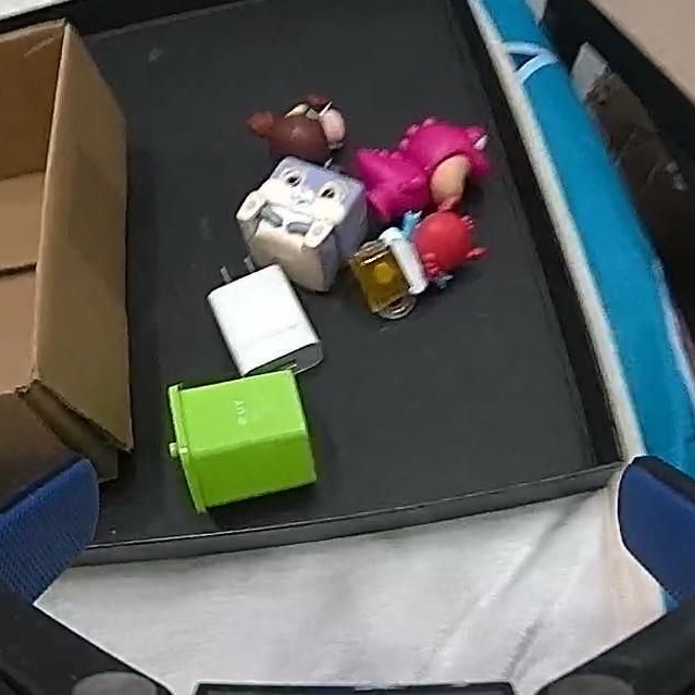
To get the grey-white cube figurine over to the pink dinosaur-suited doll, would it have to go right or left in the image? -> right
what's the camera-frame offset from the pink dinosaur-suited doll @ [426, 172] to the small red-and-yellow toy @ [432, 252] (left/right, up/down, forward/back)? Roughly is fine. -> 0cm right / 4cm down / 2cm back
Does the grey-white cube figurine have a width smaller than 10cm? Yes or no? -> yes
